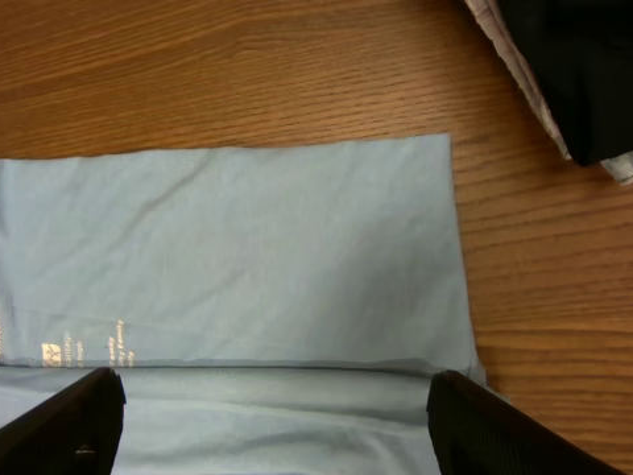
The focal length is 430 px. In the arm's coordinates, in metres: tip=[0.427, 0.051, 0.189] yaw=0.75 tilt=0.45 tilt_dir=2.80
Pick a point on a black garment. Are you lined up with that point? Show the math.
Black garment: at (611, 50)
Where the gripper would land: (340, 280)
Error right in the picture ≈ 0.105 m
Error up in the picture ≈ 0.101 m
Picture right, in the arm's axes = (cos(yaw), sin(yaw)) = (cos(0.75), sin(0.75)) = (0.732, 0.682)
Picture up, in the arm's axes = (-sin(yaw), cos(yaw)) = (-0.682, 0.732)
Move = error right × picture right + error up × picture up = 0.105 × (0.732, 0.682) + 0.101 × (-0.682, 0.732) = (0.008, 0.146) m
Target = tip + move = (0.427, 0.051) + (0.008, 0.146) = (0.435, 0.197) m
Length of the move = √(0.008² + 0.146²) = 0.146 m
Lined up (within 0.02 m)? 0.146 ≥ 0.02, so no
